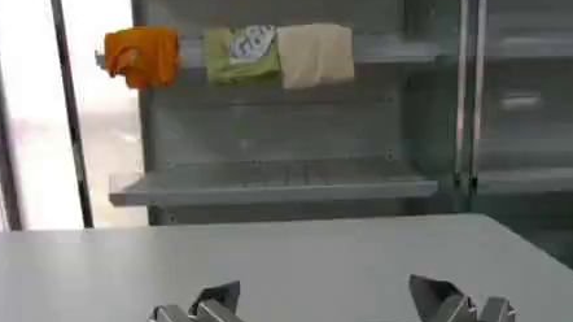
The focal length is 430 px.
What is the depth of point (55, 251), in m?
0.552
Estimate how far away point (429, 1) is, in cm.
124.4
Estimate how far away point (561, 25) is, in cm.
148.3
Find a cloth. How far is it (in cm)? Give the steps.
Position in the image: (314, 46)
Edge pixels: (280, 58), (352, 51)
Span in the image = √((352 − 280)² + (58 − 51)²) = 72 px
Physical span ≈ 18.7 cm
Distance from the camera = focal length × physical span ÷ span in the image = 430 × 18.7 ÷ 72 = 111.7 cm
